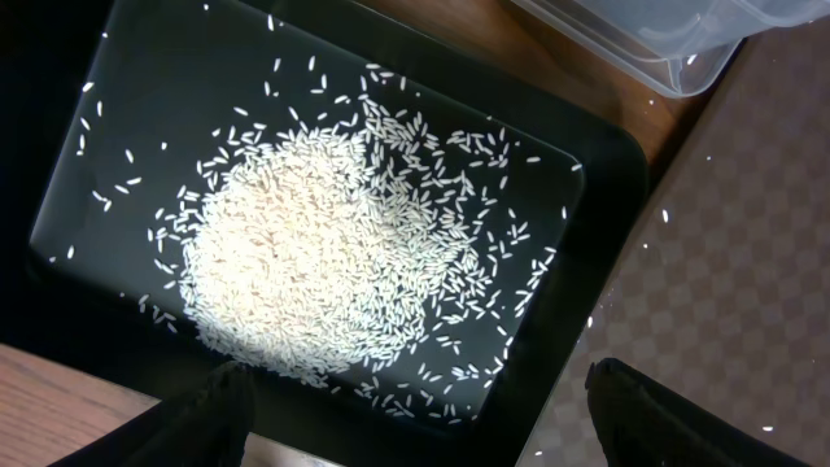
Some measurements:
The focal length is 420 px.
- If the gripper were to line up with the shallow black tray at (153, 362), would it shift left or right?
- left
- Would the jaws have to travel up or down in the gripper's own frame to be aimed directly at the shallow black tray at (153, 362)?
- down
